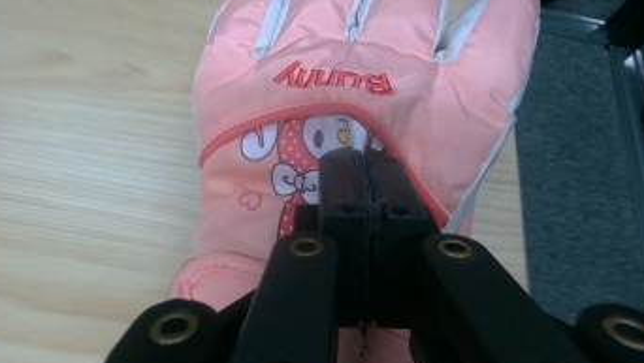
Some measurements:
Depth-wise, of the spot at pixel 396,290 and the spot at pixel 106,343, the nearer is the spot at pixel 396,290.
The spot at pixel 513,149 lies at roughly 20 cm from the camera.
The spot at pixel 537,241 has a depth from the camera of 84 cm.
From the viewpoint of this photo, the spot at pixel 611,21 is 108 cm away.
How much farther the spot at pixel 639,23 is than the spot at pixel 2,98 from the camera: 82 cm.
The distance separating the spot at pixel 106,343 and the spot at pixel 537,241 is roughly 87 cm.
